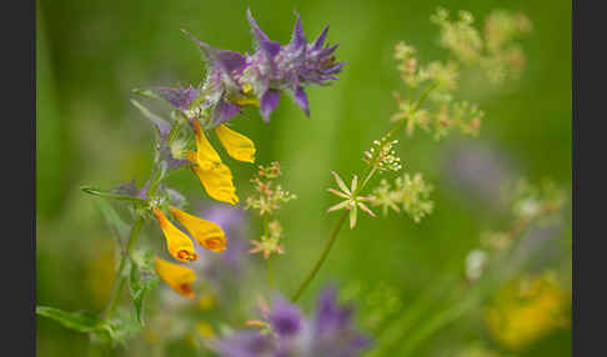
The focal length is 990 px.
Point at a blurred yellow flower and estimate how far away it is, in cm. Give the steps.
Location: (527, 311)
Opposite edges: (490, 330), (565, 292)
Apparent size = √((565 − 490)² + (330 − 292)²) = 84 px
Real size ≈ 3.1 cm
Depth = focal length × real size ÷ apparent size = 990 × 3.1 ÷ 84 = 36.5 cm
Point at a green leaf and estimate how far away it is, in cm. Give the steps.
Location: (141, 283)
Opposite edges: (140, 325), (146, 252)
Apparent size = √((146 − 140)² + (325 − 252)²) = 73 px
Real size ≈ 1.9 cm
Depth = focal length × real size ÷ apparent size = 990 × 1.9 ÷ 73 = 25.8 cm
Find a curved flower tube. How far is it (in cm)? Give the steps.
Location: (202, 230)
Opposite edges: (170, 209), (225, 247)
Apparent size = √((225 − 170)² + (247 − 209)²) = 67 px
Real size ≈ 1.7 cm
Depth = focal length × real size ÷ apparent size = 990 × 1.7 ÷ 67 = 25.1 cm
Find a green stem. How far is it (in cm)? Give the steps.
Location: (354, 194)
Opposite edges: (294, 301), (434, 84)
Apparent size = √((434 − 294)² + (301 − 84)²) = 258 px
Real size ≈ 6.9 cm
Depth = focal length × real size ÷ apparent size = 990 × 6.9 ÷ 258 = 26.5 cm
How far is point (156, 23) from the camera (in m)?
0.434
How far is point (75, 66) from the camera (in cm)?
43.0
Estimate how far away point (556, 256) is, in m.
0.373
